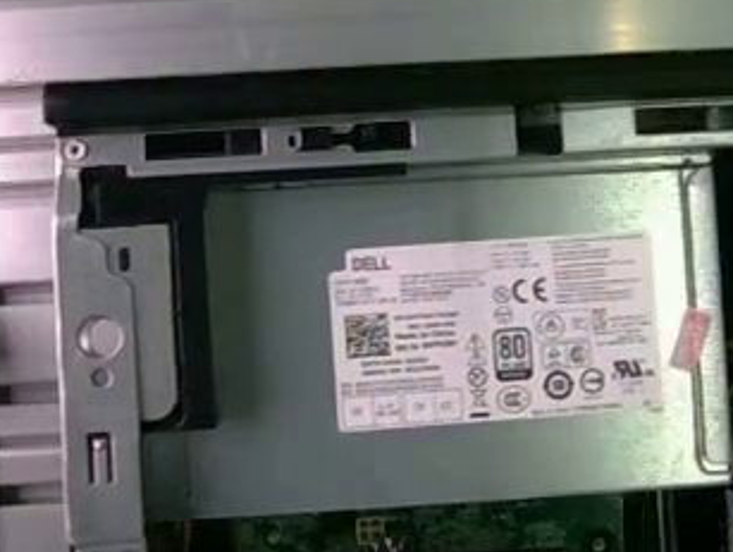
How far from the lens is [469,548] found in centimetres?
37.3

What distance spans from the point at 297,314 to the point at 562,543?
202mm

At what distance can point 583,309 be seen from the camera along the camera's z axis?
229 mm

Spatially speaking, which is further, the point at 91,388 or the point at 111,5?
the point at 111,5

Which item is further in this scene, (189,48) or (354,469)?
(189,48)

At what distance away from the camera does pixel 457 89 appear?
21.3cm

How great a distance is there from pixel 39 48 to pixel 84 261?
0.20 meters

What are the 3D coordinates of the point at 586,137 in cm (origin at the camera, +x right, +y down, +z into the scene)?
(5.0, -3.2, 21.9)

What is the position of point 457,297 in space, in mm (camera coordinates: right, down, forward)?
(21, 5, 226)

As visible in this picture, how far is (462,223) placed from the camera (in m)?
0.23

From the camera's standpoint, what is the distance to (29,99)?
0.37 metres

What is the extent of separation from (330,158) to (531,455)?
0.277 ft

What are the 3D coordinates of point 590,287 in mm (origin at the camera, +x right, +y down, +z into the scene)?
(53, 3, 229)

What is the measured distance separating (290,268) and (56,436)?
0.20 meters

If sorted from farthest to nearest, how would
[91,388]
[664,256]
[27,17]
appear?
[27,17]
[664,256]
[91,388]

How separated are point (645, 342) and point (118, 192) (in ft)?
0.42

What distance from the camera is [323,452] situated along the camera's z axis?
0.735ft

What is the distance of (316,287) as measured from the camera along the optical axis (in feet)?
0.73

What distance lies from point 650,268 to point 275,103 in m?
0.10

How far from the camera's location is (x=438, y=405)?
227 millimetres

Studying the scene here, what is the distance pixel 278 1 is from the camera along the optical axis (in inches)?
14.79

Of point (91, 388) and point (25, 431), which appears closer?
point (91, 388)

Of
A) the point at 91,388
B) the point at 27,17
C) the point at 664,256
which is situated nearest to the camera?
the point at 91,388
